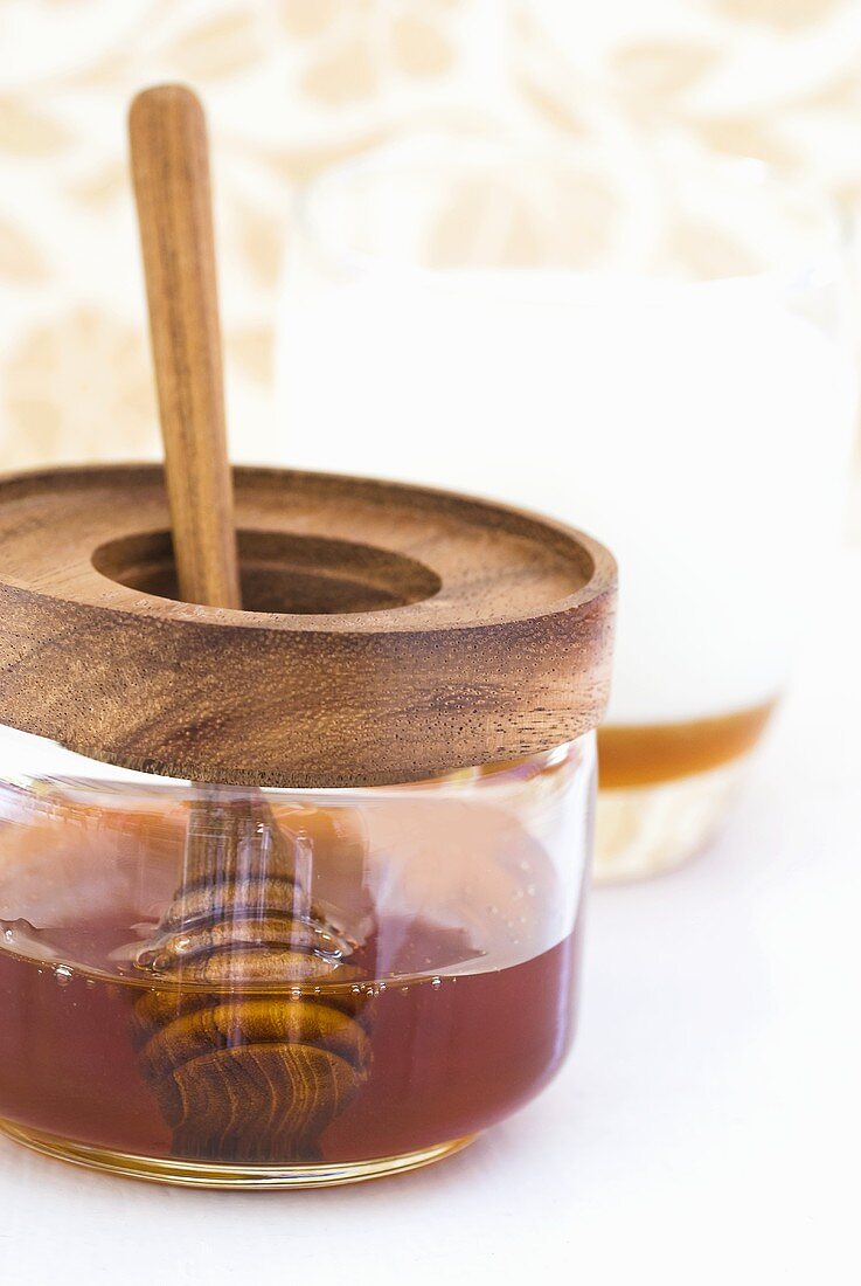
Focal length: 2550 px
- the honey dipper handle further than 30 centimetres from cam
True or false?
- True
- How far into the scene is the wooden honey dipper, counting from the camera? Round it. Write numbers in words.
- Thirty-four centimetres
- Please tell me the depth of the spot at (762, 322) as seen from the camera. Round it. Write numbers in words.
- Forty-four centimetres
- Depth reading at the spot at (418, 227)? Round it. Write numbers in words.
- Fifty-one centimetres
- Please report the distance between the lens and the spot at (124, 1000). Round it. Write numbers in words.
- Thirty-four centimetres
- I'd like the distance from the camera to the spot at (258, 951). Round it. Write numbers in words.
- Thirty-four centimetres
